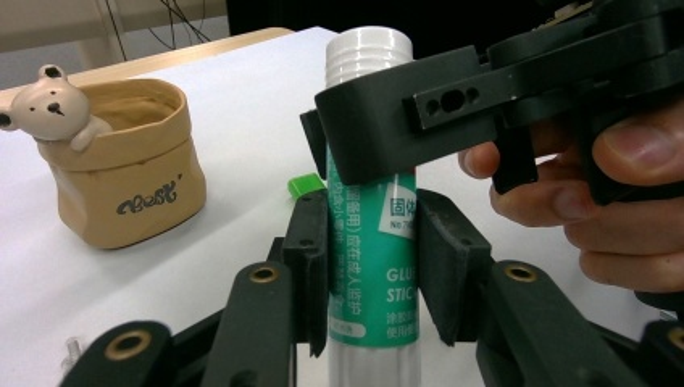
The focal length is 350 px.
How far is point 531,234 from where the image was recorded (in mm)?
254

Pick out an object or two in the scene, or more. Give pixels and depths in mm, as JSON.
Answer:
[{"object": "little bear", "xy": [52, 108], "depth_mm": 147}]

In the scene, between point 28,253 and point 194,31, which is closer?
point 28,253

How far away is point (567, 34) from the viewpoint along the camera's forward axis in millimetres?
92

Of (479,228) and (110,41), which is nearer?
(479,228)

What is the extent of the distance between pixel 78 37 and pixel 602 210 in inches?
70.95

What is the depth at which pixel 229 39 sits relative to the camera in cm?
54.8

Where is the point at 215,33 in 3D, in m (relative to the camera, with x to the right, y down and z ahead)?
(-0.600, -0.769, 1.670)

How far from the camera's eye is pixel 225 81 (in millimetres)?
402

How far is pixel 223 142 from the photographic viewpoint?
308 mm

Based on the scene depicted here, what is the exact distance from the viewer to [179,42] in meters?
1.614

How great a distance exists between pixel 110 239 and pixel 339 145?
177mm

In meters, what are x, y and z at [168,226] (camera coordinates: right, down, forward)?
(-0.108, 0.021, 0.220)

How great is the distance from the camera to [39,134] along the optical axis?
151 mm

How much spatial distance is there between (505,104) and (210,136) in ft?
0.912

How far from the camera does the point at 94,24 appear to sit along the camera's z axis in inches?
54.40

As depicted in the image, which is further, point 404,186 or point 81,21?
point 81,21

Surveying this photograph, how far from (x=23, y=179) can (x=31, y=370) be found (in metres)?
0.157
